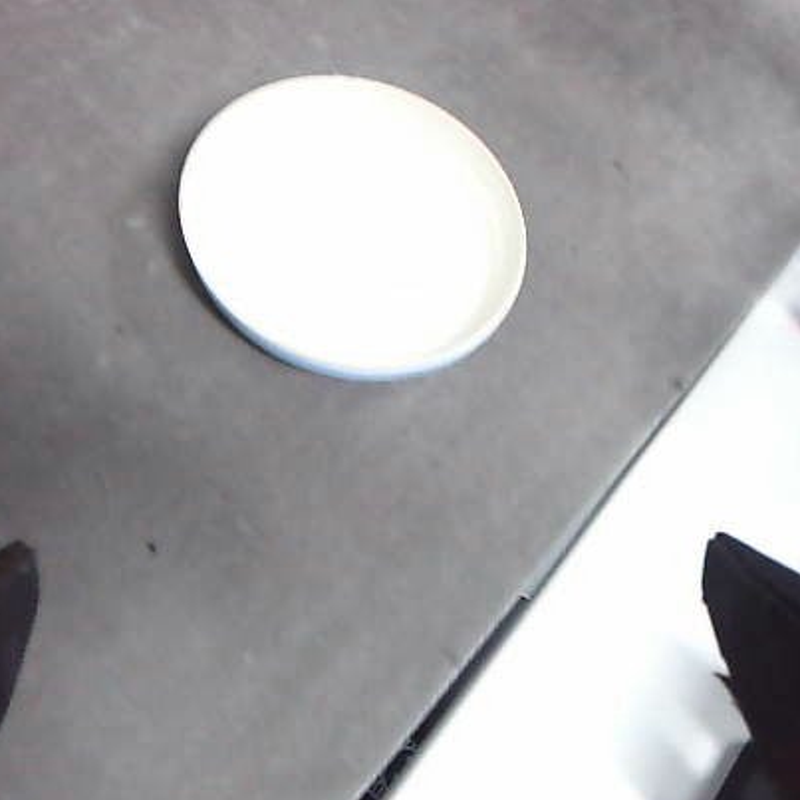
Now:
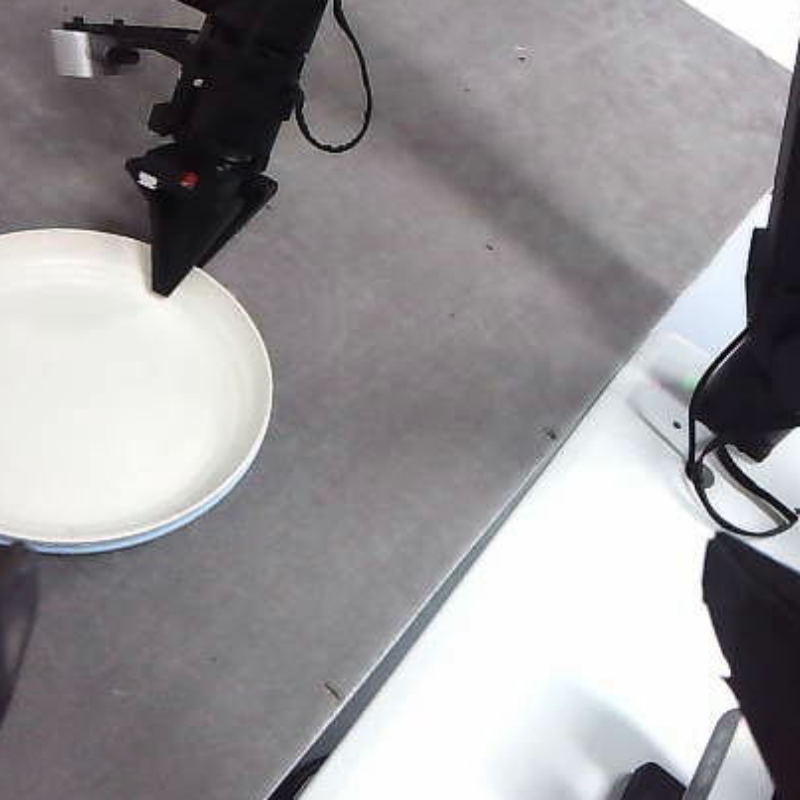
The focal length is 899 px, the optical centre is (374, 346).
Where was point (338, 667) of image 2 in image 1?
[456, 636]
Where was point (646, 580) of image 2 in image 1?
[768, 544]
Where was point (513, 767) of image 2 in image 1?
[625, 734]
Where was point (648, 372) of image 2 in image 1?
[787, 308]
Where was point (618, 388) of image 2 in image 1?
[751, 329]
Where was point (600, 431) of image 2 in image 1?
[729, 380]
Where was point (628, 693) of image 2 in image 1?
hidden
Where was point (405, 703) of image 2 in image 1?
[522, 671]
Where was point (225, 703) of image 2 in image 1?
[350, 671]
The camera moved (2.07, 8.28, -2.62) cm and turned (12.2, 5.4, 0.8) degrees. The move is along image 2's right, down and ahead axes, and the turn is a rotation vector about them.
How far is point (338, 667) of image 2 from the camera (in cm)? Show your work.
Match in image 1: (456, 636)
Lens distortion: small
Corrected for the turn = (456, 636) rotated by (-12.2, -5.4, -0.8) degrees = (380, 864)
Parallax in y = 864 − 667 = 197 px
Pixels from centre = 864 − 346 = 518 px
Depth = (focal length × move down − pixels from centre × move ahead) / parallax = (899 × 8.28 − 518 × (-2.62)) / 197 = (7443.72 − (-1357.16)) / 197 = 8800.88 / 197 = 44.7 cm
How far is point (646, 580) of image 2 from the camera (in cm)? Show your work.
Match in image 1: (768, 544)
Lens distortion: small
Corrected for the turn = (768, 544) rotated by (-12.2, -5.4, -0.8) degrees = (699, 741)
Parallax in y = 741 − 580 = 161 px
Pixels from centre = 741 − 346 = 395 px
Depth = (focal length × move down − pixels from centre × move ahead) / parallax = (899 × 8.28 − 395 × (-2.62)) / 161 = (7443.72 − (-1034.9)) / 161 = 8478.62 / 161 = 52.7 cm
